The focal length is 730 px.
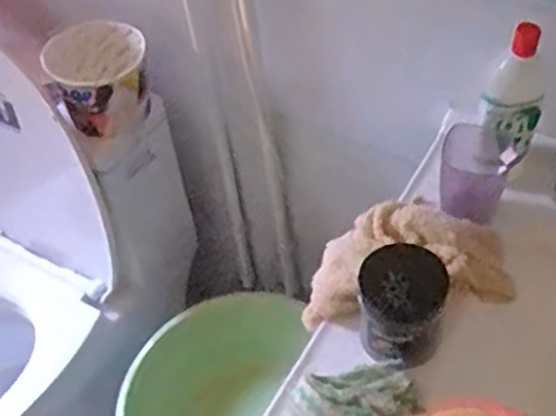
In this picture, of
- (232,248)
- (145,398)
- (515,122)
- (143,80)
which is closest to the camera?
(515,122)

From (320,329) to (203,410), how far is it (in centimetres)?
59.0

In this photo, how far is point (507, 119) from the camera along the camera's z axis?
788 mm

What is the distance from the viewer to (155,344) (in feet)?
4.020

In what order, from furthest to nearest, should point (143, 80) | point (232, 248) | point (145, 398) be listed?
point (232, 248), point (145, 398), point (143, 80)

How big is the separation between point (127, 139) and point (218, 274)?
1.289ft

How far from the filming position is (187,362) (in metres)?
1.248

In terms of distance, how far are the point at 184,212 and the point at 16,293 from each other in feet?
1.249

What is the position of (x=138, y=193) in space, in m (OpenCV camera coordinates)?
(-0.226, -0.023, 1.186)

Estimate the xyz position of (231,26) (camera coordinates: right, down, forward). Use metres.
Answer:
(-0.070, -0.271, 1.086)

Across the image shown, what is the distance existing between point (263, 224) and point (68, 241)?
0.385m

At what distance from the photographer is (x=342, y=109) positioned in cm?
127.0

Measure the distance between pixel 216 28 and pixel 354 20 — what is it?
21.8 cm

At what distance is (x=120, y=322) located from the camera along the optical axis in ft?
4.077

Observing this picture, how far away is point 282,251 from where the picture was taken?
1412 mm

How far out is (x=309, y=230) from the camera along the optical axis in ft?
4.610

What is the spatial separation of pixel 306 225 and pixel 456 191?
63.4cm

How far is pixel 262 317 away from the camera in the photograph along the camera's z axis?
1.272 metres

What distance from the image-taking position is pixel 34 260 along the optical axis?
4.499 ft

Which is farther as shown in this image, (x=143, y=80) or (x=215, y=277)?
(x=215, y=277)

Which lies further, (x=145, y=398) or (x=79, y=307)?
(x=79, y=307)

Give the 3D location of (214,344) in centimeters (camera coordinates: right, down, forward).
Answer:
(-10.9, 23.6, 125.8)

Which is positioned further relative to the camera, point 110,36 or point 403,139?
point 403,139
